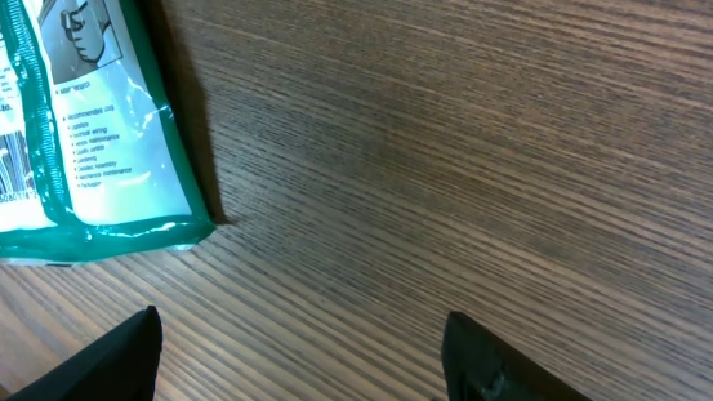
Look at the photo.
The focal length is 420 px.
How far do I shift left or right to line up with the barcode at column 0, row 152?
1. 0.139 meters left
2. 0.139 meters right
1.
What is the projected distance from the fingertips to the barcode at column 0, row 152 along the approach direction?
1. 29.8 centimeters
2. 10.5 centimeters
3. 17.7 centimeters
2.
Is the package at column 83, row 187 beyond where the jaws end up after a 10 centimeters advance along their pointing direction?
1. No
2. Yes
1.
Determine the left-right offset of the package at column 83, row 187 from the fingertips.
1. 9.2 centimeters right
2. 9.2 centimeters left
2.
